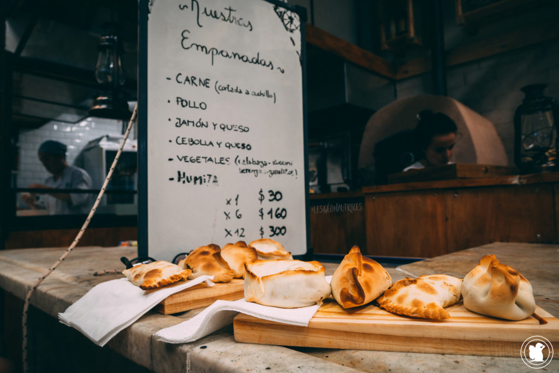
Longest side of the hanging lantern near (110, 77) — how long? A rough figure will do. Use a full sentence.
Tip to tip, the hanging lantern near (110, 77) measures about 35 centimeters.
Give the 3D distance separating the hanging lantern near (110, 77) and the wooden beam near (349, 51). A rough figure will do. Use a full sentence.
The segment joining the hanging lantern near (110, 77) and the wooden beam near (349, 51) has a length of 143 centimeters.
